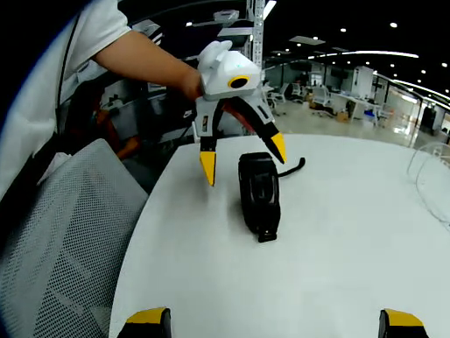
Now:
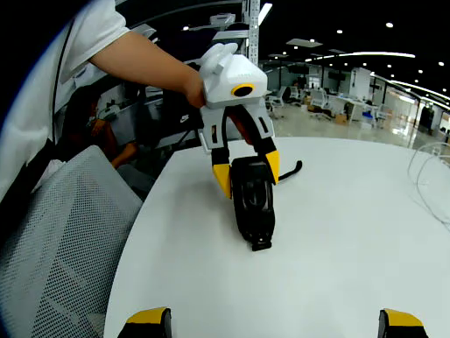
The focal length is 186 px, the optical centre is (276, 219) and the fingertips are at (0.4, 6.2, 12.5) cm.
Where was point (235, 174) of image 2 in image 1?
[243, 168]
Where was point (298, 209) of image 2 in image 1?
[301, 205]
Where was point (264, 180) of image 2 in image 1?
[272, 175]
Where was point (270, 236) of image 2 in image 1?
[275, 228]
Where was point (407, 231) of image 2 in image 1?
[406, 228]
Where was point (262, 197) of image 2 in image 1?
[269, 191]
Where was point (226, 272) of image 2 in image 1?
[231, 264]
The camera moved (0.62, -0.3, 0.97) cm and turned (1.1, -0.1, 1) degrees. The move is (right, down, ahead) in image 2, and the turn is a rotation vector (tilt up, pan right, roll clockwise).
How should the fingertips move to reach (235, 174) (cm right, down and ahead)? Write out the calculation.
Same point in image 1: (243, 168)
Lens distortion: small
Without the rotation = (243, 168) rotated by (-1.1, 0.1, -1) degrees = (243, 172)
Parallax in x = 243 − 235 = 8 px, too small to triangulate
Depth by eye ≈ 21.5 cm
Right of the camera ≈ -5.0 cm
Down from the camera ≈ -5.3 cm
Offset = (right, down, depth) − fingertips = (-5.0, -5.3, 21.5) − (0.4, 6.2, 12.5) = (-5.4, -11.5, 9.0) cm
Between the fingers? no
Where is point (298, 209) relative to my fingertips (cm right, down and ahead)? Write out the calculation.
Same point in image 1: (301, 205)
Lens distortion: small
Without the rotation = (301, 205) rotated by (-1.1, 0.1, -1) degrees = (301, 208)
Parallax in x = 301 − 298 = 3 px, too small to triangulate
Depth by eye ≈ 27.9 cm
Right of the camera = (x − centre x) × depth / focal length = (298 − 276) × 27.9 / 186 = 3.3 cm
Down from the camera = (y − centre y) × depth / focal length = (209 − 219) × 27.9 / 186 = -1.5 cm
Offset = (right, down, depth) − fingertips = (3.3, -1.5, 27.9) − (0.4, 6.2, 12.5) = (2.9, -7.7, 15.4) cm
Between the fingers? no
